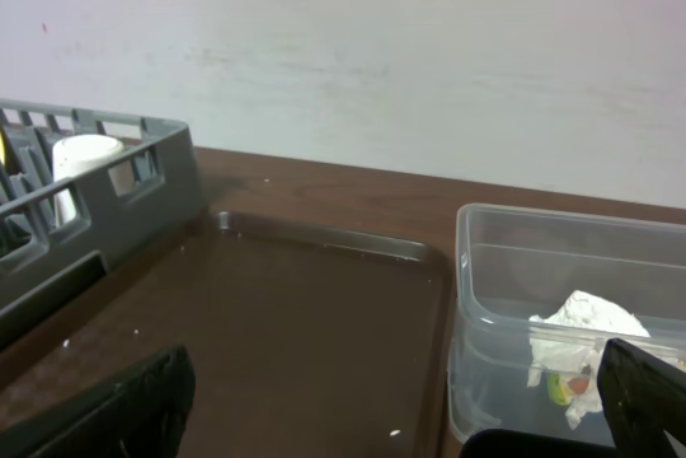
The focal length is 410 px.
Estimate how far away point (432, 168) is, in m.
0.618
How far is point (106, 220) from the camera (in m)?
0.366
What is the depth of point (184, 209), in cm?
46.3
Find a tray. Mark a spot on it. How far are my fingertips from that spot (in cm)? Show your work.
Where the fingertips would meet: at (386, 378), depth ≈ 9.5 cm
Tray: at (305, 307), depth ≈ 35.5 cm
Forward = object depth - fingertip depth = 35.5 - 9.5 = 26.0 cm
Right of the fingertips ≈ -7.0 cm
Down from the fingertips ≈ 3.4 cm
Straight-line distance = √(forward² + right² + down²) = √(26.0² + (-7.0)² + 3.4²) = 27.1 cm
